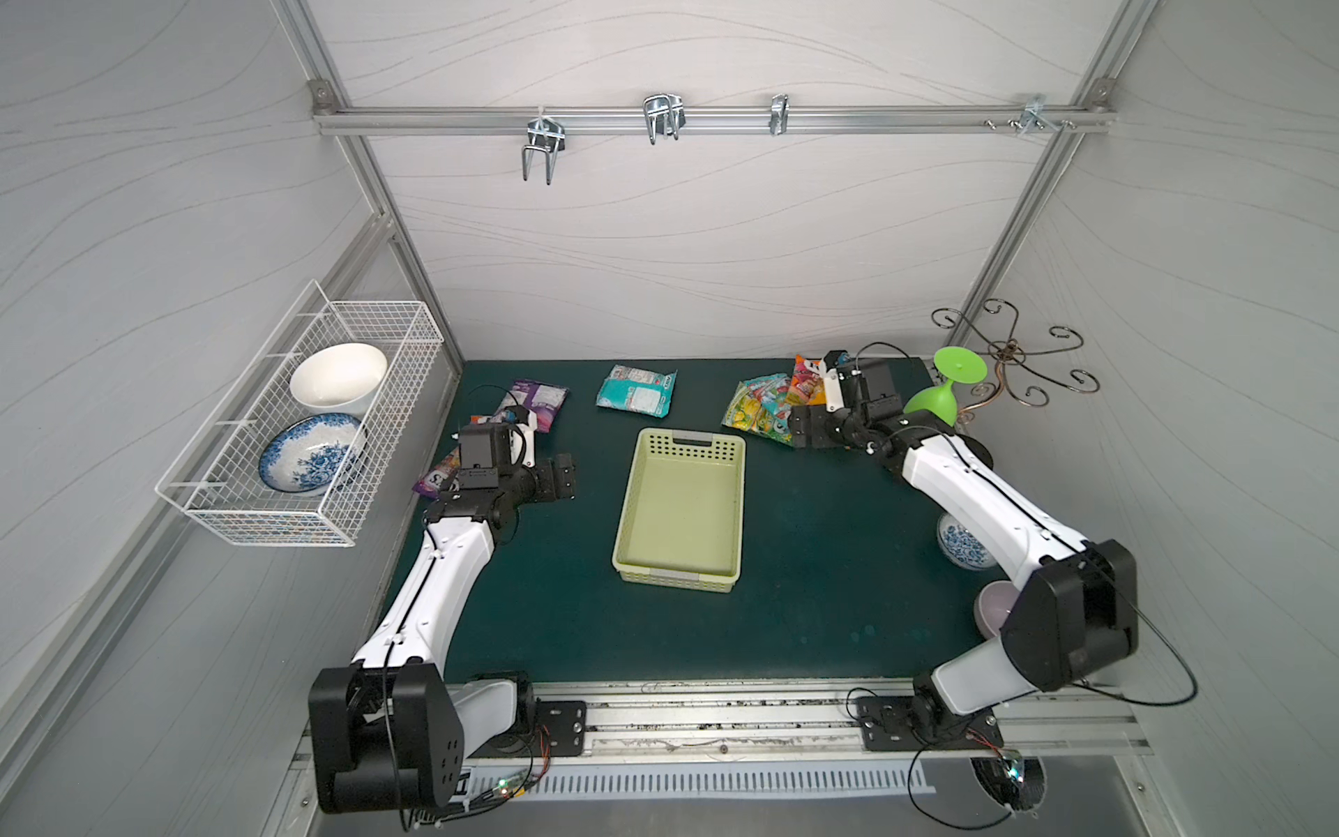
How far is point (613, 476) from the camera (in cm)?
93.7
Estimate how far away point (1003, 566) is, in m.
0.497
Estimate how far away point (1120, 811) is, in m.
0.704
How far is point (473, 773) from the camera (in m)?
0.718
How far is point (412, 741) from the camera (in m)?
0.396
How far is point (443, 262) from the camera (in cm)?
105.2
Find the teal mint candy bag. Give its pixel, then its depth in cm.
(649, 393), 115.6 cm
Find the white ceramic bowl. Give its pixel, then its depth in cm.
(335, 376), 77.9 cm
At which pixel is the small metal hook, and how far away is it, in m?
(779, 115), 0.810 m
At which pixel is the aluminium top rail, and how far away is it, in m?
(1004, 118), 0.822 m
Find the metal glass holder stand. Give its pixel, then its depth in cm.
(1011, 356), 81.7 cm
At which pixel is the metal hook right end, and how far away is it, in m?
(1038, 108), 0.791 m
